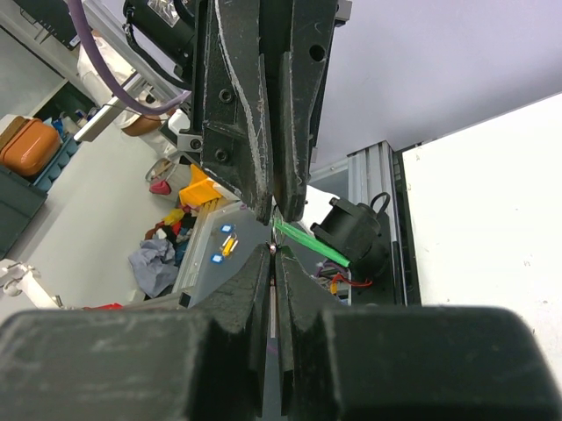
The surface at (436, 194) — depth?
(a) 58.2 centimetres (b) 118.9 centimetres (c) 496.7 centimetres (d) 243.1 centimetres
(a)
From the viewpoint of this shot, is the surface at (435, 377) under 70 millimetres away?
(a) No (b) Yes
(b)
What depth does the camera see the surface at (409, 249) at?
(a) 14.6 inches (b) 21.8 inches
(b)
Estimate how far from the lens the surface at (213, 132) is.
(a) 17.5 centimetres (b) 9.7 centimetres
(a)
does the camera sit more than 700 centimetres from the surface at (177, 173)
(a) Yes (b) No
(b)
